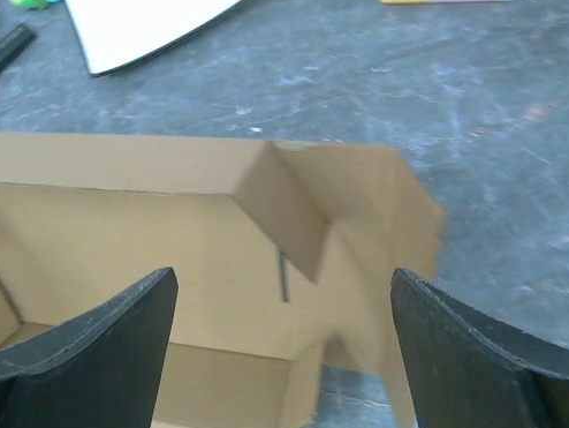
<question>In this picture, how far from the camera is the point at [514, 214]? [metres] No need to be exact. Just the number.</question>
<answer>0.34</answer>
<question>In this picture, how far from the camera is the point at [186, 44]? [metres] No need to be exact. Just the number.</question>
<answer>0.45</answer>
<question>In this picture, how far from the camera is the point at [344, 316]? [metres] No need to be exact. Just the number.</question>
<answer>0.31</answer>
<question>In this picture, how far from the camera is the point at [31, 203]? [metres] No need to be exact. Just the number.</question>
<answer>0.32</answer>
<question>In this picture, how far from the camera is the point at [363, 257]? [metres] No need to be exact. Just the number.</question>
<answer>0.27</answer>
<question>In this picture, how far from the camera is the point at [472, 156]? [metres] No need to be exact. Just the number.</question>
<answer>0.35</answer>
